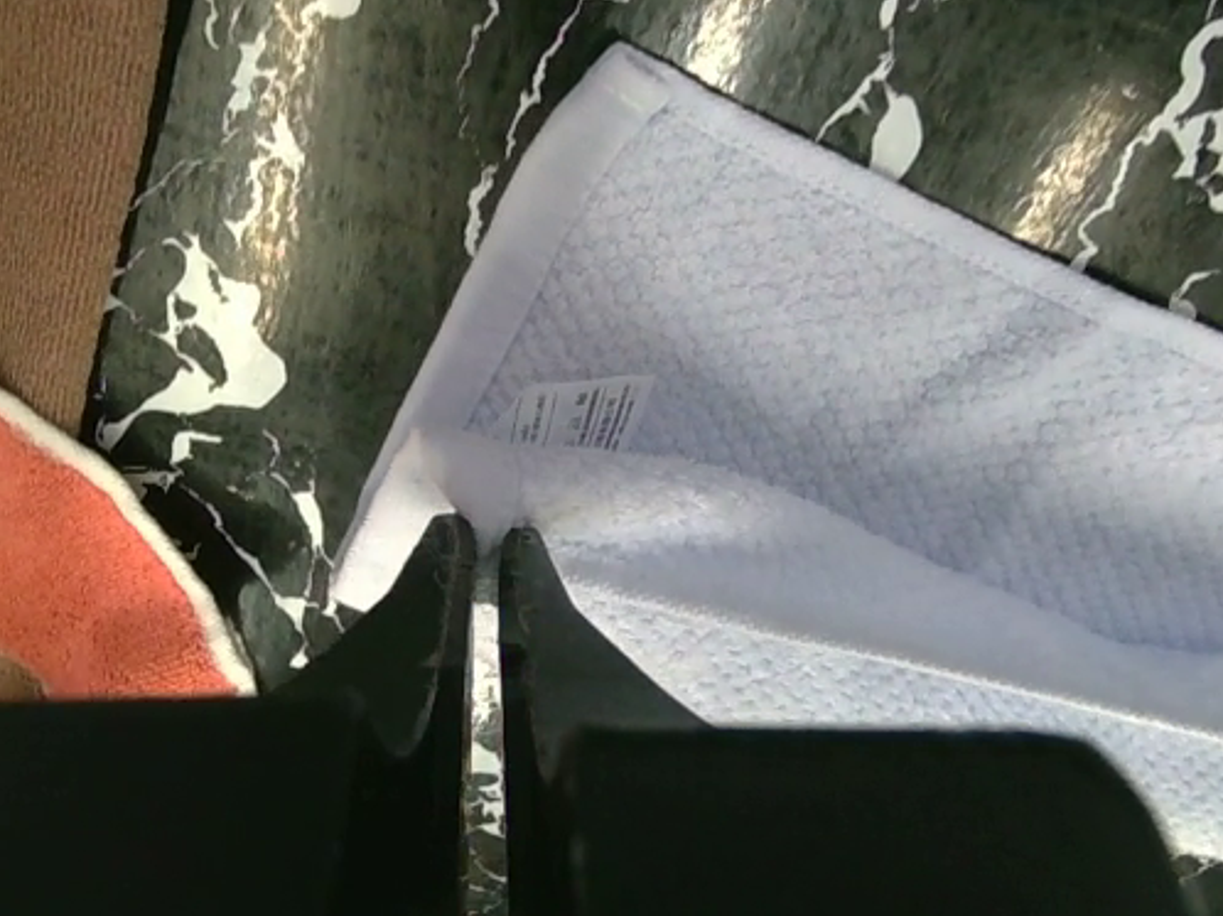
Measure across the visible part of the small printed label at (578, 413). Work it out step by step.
Actual size ≈ 2.4 cm
Endpoints: (514, 413), (634, 413)
Size in the image = 634 - 514 = 120 px
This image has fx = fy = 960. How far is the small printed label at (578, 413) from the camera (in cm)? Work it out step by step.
Depth = focal length · actual size / size in the image = 960 · 2.4 / 120 = 19.2 cm
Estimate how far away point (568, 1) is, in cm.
15.4
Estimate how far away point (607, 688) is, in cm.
8.2
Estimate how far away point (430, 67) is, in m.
0.161
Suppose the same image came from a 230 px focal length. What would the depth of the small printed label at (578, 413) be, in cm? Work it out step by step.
Depth = focal length · actual size / size in the image = 230 · 2.4 / 120 = 4.6 cm
